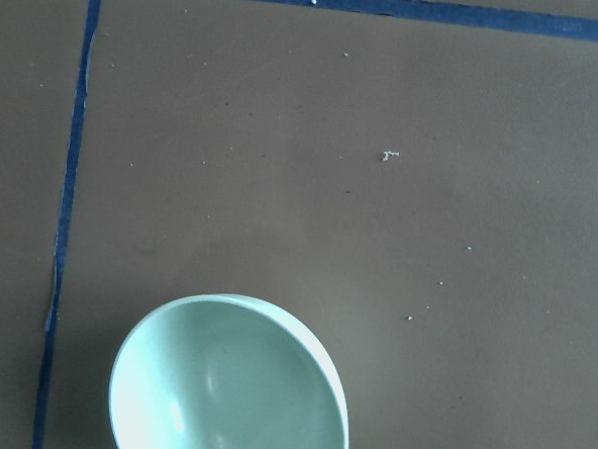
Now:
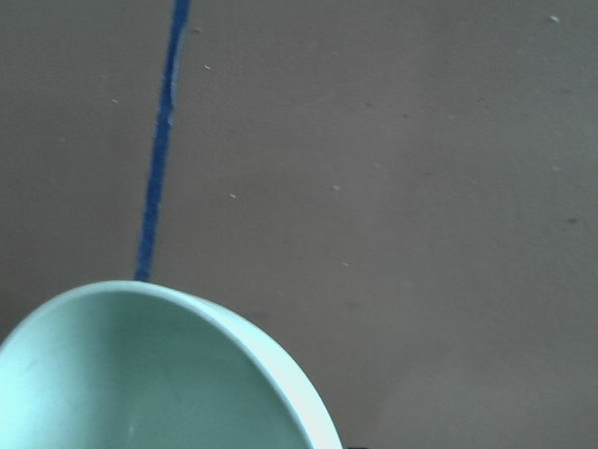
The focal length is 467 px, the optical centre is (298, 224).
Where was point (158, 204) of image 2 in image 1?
[76, 168]
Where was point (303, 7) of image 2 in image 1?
[181, 26]
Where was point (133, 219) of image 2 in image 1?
[57, 179]
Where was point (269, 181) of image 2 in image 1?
[157, 155]
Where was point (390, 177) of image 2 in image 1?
[238, 157]
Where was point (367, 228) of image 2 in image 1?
[222, 192]
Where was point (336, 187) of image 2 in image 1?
[203, 162]
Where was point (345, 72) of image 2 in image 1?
[210, 78]
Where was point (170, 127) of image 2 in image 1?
[84, 110]
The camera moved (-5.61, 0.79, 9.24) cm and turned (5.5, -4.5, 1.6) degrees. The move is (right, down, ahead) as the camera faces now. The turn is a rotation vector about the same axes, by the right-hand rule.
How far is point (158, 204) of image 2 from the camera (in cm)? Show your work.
Match in image 1: (76, 168)
Lens distortion: small
With the camera's turn undone = (76, 168) rotated by (-5.5, 4.5, -1.6) degrees = (120, 220)
Disparity in x = 120 - 158 = -38 px
Pixels from centre = 120 - 298 = -178 px
Depth = (focal length × move right - pixels from centre × move ahead) / disparity = (467 × (-5.61) - (-178) × 9.24) / (-38) = (-2619.87 - (-1644.72)) / (-38) = -975.15 / (-38) = 25.7 cm
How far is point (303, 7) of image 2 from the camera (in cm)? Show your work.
Match in image 1: (181, 26)
Lens distortion: small
With the camera's turn undone = (181, 26) rotated by (-5.5, 4.5, -1.6) degrees = (218, 82)
Disparity in x = 218 - 303 = -85 px
Pixels from centre = 218 - 298 = -80 px
Depth = (focal length × move right - pixels from centre × move ahead) / disparity = (467 × (-5.61) - (-80) × 9.24) / (-85) = (-2619.87 - (-739.2)) / (-85) = -1880.67 / (-85) = 22.1 cm
